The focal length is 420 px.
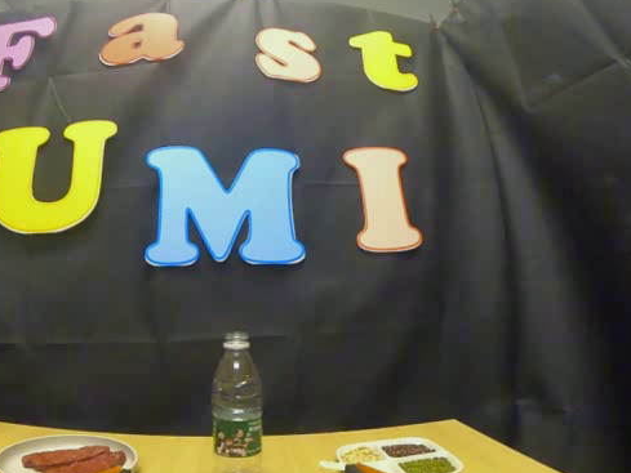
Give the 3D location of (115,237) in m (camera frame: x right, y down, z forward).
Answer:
(-0.421, -0.008, 0.831)

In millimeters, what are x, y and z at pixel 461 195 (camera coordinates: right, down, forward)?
(383, -134, 1070)

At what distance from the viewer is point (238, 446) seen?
1.369ft

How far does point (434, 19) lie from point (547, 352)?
50.22 inches

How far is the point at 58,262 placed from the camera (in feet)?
2.557

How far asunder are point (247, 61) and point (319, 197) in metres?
0.484

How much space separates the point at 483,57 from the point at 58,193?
1.256 metres

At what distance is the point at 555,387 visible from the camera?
82.0 centimetres

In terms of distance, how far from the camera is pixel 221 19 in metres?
1.077

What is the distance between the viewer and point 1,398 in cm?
65.5

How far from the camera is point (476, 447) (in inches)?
21.97

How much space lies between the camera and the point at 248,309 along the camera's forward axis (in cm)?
87.1

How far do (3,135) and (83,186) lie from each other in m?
0.293

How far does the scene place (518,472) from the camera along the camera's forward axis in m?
0.448

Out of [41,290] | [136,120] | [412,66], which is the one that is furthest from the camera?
[412,66]

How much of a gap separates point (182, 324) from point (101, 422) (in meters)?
0.304

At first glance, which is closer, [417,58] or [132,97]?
[132,97]

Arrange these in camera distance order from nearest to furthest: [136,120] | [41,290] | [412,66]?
1. [41,290]
2. [136,120]
3. [412,66]

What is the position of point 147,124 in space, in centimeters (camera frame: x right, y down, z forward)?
(-38.2, -32.2, 92.6)

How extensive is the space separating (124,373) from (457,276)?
32.10 inches

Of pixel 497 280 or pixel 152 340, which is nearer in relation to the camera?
pixel 152 340

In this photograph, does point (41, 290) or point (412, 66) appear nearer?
point (41, 290)

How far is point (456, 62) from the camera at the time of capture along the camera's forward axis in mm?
1208
